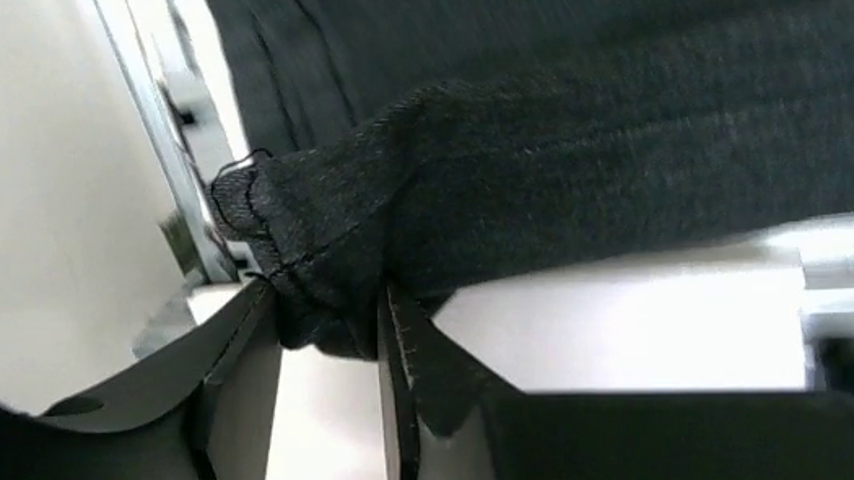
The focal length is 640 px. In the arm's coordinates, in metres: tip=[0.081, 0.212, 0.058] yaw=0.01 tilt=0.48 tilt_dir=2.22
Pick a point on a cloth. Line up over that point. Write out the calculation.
Cloth: pixel (531, 48)
Spot straight below the gripper: (334, 288)
Error right in the picture ≈ 0.035 m
Error up in the picture ≈ 0.048 m
Picture right, in the arm's axes = (cos(yaw), sin(yaw)) = (cos(0.01), sin(0.01)) = (1.000, 0.010)
Picture up, in the arm's axes = (-sin(yaw), cos(yaw)) = (-0.010, 1.000)
Move = error right × picture right + error up × picture up = 0.035 × (1.000, 0.010) + 0.048 × (-0.010, 1.000) = (0.035, 0.048) m
New position = tip + move = (0.081, 0.212) + (0.035, 0.048) = (0.116, 0.260) m
Length of the move = √(0.035² + 0.048²) = 0.059 m
Lined up to begin with (within 0.02 m)? 0.059 ≥ 0.02, so no
